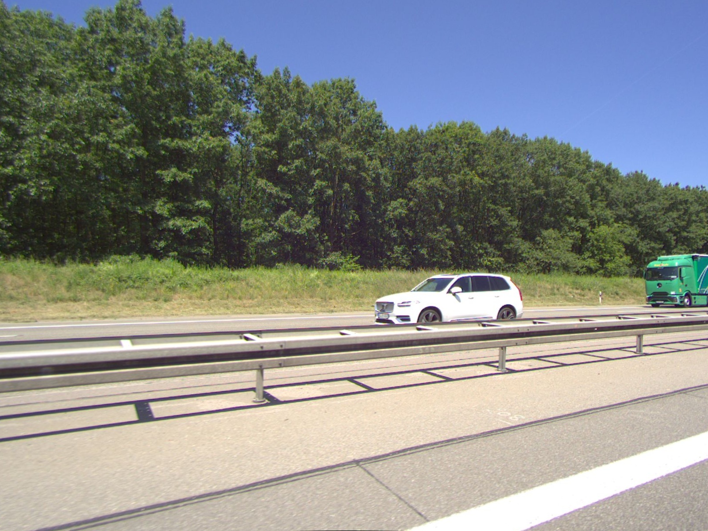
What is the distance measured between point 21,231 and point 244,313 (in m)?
20.7

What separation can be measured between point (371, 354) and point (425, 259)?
1773 inches

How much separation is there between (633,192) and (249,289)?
229ft

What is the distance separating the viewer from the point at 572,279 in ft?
141

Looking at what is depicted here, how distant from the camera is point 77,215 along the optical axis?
35648mm

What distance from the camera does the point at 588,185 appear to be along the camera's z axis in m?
61.6

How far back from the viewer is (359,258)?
45300mm

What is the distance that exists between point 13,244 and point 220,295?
708 inches

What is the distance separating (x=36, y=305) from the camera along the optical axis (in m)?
19.8

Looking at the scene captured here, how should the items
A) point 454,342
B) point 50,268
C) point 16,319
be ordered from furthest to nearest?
1. point 50,268
2. point 16,319
3. point 454,342

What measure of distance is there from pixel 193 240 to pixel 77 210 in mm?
11143

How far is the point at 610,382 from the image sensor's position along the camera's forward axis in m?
6.10

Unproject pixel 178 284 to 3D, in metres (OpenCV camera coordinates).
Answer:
(-9.98, 1.03, 24.63)

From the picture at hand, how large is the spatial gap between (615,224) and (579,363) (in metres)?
59.9

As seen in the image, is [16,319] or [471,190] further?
[471,190]

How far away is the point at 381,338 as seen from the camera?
545 cm

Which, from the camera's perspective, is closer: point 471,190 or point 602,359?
point 602,359

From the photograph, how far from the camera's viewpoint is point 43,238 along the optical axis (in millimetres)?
33020

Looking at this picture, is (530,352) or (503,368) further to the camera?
(530,352)

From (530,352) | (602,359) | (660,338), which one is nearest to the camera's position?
(602,359)

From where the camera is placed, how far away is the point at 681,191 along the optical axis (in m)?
73.9

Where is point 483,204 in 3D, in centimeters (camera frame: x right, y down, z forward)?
(1612, -737, 5453)

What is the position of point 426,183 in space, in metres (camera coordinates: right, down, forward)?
(7.78, -8.48, 46.92)
